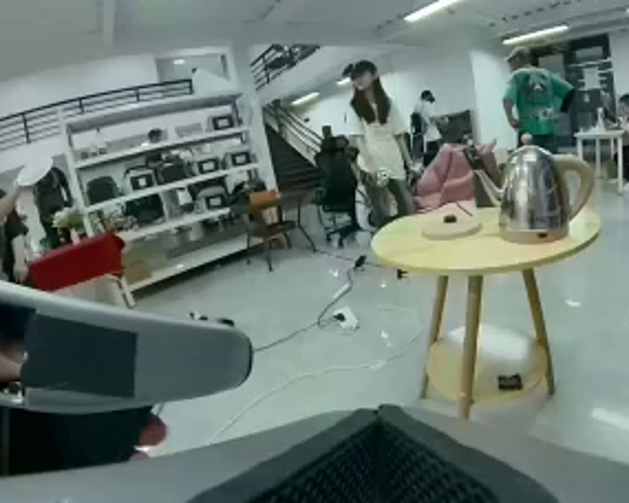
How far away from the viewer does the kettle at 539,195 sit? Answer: 0.58m
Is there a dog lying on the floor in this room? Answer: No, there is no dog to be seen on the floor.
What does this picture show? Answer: It shows a bright indoor room with a shiny metal kettle on a round wooden table, several people standing in the background, white shelves along the left, a staircase, and cables on the glossy floor.
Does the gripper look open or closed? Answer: The gripper looks open, with nothing held between the parts that can be seen.
